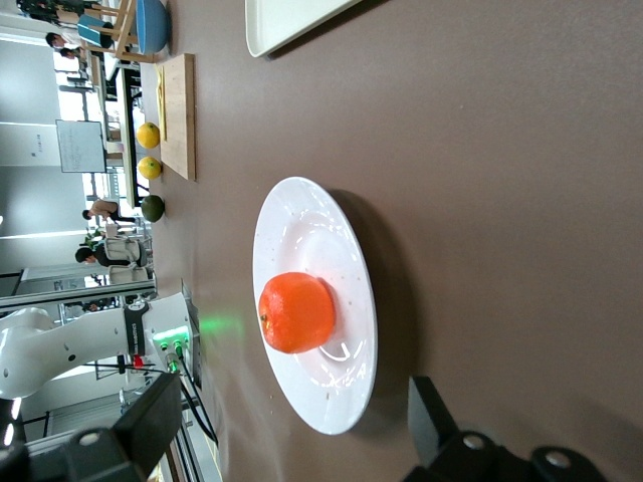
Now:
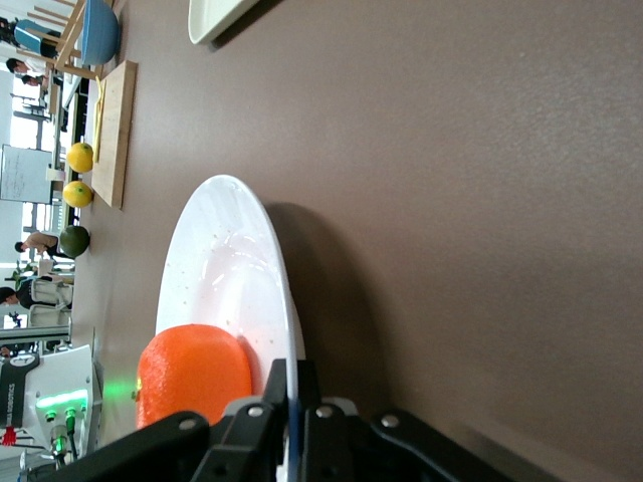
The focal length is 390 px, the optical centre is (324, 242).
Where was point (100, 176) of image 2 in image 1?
[171, 152]
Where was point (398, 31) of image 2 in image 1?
[401, 79]
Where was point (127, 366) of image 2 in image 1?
[220, 305]
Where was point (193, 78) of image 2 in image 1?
[253, 80]
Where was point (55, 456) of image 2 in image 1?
[172, 375]
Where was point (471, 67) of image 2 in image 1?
[440, 110]
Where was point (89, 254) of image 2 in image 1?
[166, 219]
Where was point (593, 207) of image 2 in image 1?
[493, 192]
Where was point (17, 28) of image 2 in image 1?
[79, 25]
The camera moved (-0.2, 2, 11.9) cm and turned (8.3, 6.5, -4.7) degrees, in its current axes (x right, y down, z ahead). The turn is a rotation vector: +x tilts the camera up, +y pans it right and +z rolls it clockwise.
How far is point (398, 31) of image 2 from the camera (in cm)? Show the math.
Match in image 1: (401, 79)
Lens distortion: small
Without the rotation = (401, 79) rotated by (-8.3, -6.5, 4.7) degrees = (363, 149)
Parallax in y = 149 - 31 = 118 px
Pixels from centre = 149 - 242 = -93 px
Depth = (focal length · move down - pixels from centre · move ahead) / parallax = (390 · 2 - (-93) · 11.9) / 118 = (780 - (-1106.7)) / 118 = 1886.7 / 118 = 16.0 cm
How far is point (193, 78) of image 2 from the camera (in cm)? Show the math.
Match in image 1: (253, 80)
Lens distortion: small
Without the rotation = (253, 80) rotated by (-8.3, -6.5, 4.7) degrees = (222, 133)
Parallax in y = 133 - 78 = 55 px
Pixels from centre = 133 - 242 = -109 px
Depth = (focal length · move down - pixels from centre · move ahead) / parallax = (390 · 2 - (-109) · 11.9) / 55 = (780 - (-1297.1)) / 55 = 2077.1 / 55 = 37.8 cm
